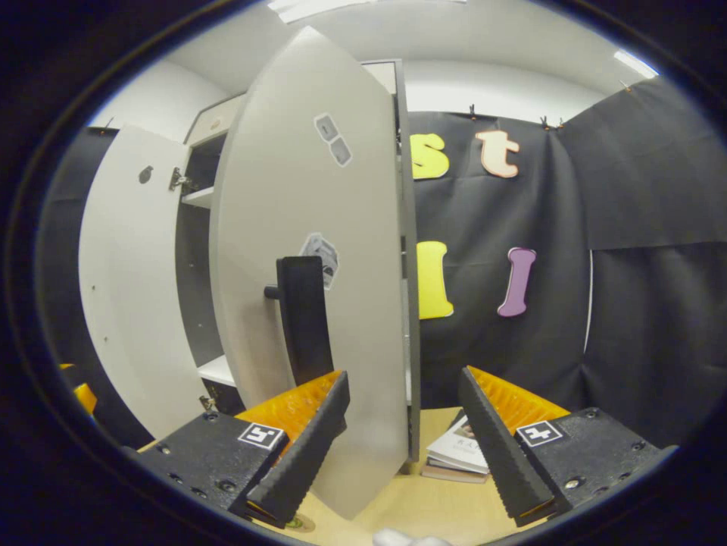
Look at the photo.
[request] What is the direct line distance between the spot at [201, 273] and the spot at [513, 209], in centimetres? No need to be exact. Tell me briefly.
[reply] Around 105 cm.
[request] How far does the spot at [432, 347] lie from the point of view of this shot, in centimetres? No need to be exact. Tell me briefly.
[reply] Somewhere near 84 cm.
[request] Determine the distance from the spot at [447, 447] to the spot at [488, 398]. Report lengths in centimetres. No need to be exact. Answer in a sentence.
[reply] It's about 50 cm.
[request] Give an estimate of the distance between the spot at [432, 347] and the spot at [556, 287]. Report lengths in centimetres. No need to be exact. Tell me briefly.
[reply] Roughly 58 cm.
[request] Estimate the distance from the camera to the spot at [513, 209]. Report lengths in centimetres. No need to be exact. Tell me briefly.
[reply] About 77 cm.
